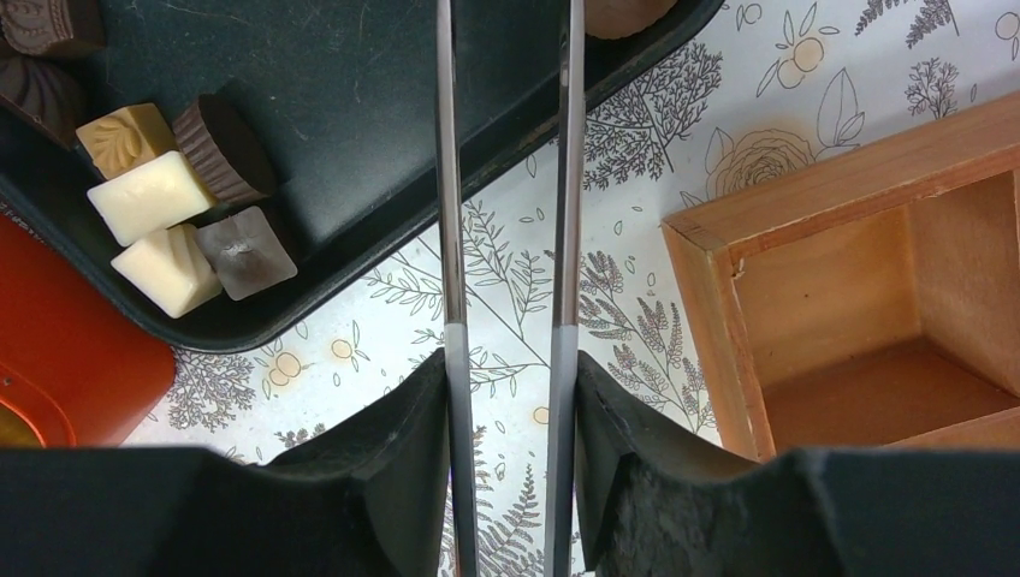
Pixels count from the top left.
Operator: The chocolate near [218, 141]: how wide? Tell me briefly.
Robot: I'd say 2.3 centimeters.
